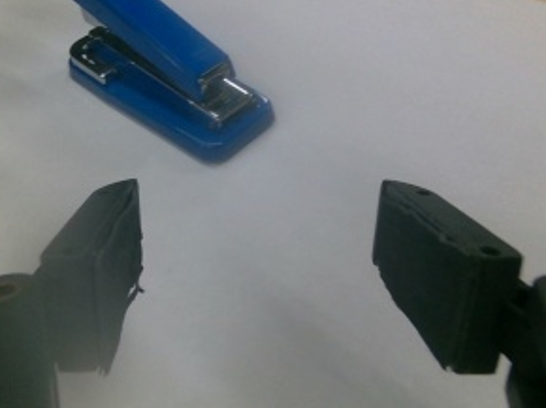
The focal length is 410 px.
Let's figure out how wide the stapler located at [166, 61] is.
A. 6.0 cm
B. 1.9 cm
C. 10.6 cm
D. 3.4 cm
A

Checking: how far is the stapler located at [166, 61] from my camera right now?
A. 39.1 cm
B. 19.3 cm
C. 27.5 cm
B

